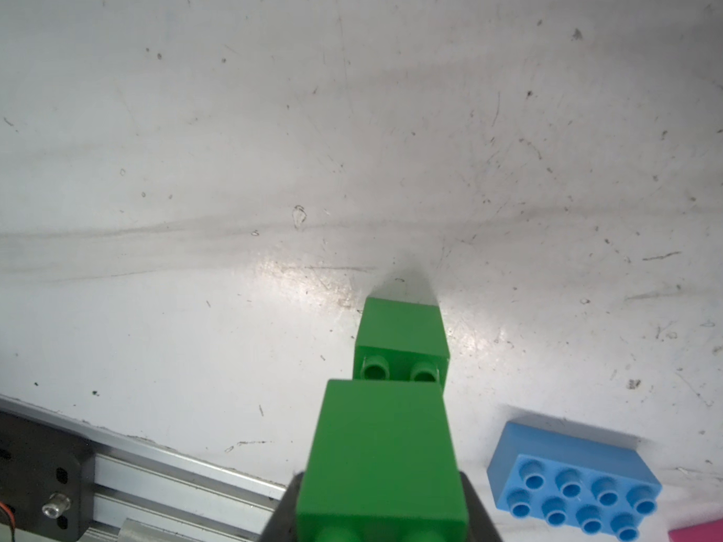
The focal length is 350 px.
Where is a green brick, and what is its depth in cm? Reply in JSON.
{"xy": [381, 509], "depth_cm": 6.5}
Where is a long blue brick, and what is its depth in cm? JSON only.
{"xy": [563, 479], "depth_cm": 14.8}
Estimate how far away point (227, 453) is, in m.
0.185
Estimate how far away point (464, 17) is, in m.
0.116
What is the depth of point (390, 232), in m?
0.141
